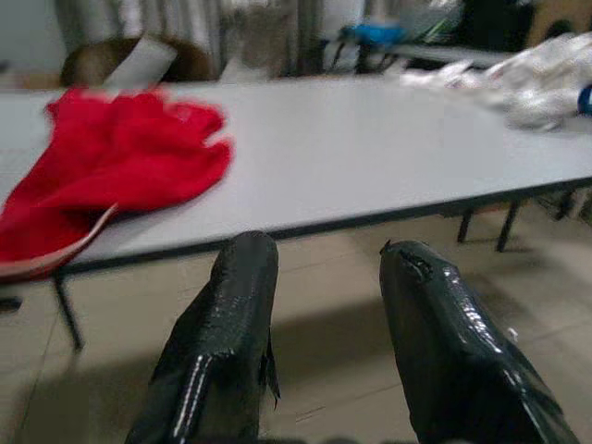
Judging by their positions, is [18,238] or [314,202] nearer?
[18,238]

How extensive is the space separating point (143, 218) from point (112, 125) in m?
0.115

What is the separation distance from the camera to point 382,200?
0.361 metres

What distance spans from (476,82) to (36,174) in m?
0.776

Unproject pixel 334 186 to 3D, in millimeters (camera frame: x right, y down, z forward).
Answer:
(38, -37, 383)

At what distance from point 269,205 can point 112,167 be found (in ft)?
0.472

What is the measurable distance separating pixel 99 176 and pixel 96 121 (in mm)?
94

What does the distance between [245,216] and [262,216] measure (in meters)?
0.015

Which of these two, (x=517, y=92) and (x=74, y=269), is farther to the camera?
(x=517, y=92)

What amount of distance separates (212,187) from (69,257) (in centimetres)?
15.0

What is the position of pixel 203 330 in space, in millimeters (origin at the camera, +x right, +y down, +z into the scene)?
(-15, 17, 59)

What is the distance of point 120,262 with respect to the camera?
282mm

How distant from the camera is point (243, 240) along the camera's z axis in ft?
0.283

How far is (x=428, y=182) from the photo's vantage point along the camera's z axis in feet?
1.278

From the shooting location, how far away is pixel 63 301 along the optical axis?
925 millimetres

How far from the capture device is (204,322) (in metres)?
0.061

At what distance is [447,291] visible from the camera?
0.070 metres

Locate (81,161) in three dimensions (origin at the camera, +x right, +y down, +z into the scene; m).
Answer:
(-0.191, -0.055, 0.332)

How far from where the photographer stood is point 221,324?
0.199ft

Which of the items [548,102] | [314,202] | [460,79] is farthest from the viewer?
[460,79]

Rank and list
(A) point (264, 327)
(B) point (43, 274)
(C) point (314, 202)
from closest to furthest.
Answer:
(A) point (264, 327), (B) point (43, 274), (C) point (314, 202)

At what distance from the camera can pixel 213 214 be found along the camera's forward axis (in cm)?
33.8
